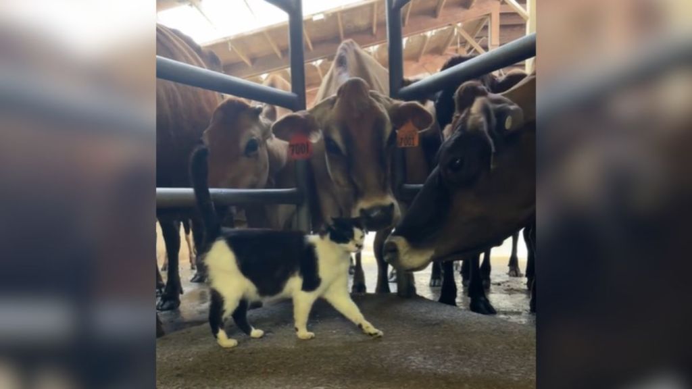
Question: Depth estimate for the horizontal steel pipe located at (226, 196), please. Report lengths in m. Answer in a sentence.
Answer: The distance from the camera to the horizontal steel pipe located at (226, 196) is 1.64 m.

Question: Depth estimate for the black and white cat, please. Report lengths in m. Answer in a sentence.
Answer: The distance from the camera to the black and white cat is 1.48 m.

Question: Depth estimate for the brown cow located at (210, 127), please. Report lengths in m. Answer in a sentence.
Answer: The distance from the camera to the brown cow located at (210, 127) is 2.09 m.

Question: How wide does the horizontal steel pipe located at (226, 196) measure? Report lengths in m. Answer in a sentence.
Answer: The width of the horizontal steel pipe located at (226, 196) is 0.05 m.

